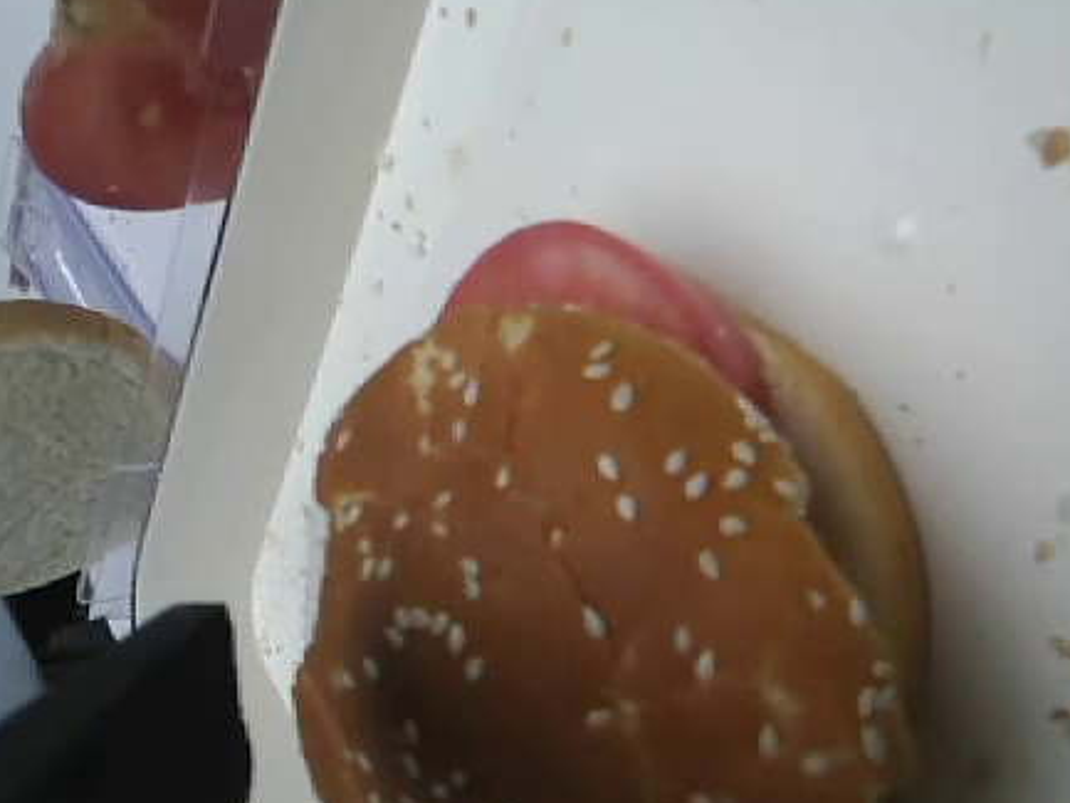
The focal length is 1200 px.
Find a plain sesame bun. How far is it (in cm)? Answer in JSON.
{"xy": [601, 710], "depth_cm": 11.7}
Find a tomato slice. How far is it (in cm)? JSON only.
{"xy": [557, 260], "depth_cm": 16.1}
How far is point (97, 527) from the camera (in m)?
0.291
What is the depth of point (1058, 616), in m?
0.138
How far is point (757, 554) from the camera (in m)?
0.117
